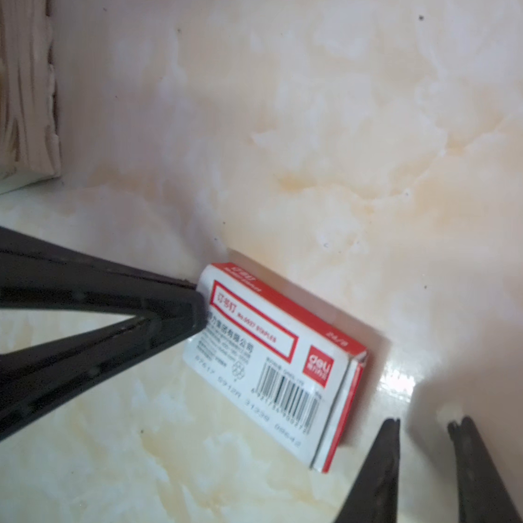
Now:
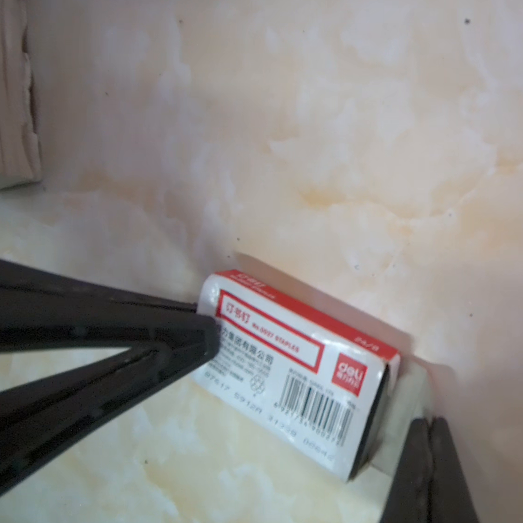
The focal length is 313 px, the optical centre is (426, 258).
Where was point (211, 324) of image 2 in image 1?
[199, 299]
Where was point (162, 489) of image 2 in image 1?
[155, 457]
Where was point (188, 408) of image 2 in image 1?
[178, 380]
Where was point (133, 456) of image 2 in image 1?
[131, 426]
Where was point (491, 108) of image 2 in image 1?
[442, 95]
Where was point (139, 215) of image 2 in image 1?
[141, 204]
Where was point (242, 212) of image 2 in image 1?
[228, 198]
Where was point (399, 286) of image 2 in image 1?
[362, 262]
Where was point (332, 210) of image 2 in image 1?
[304, 194]
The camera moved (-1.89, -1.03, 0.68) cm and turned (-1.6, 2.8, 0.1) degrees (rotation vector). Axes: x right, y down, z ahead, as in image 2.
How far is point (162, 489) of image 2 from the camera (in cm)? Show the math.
Same point in image 1: (155, 457)
Lens distortion: small, but non-square pixels can throw off triangulation
Estimated depth ≈ 13.3 cm
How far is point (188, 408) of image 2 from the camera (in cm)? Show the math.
Same point in image 1: (178, 380)
Lens distortion: small, but non-square pixels can throw off triangulation
Estimated depth ≈ 12.7 cm
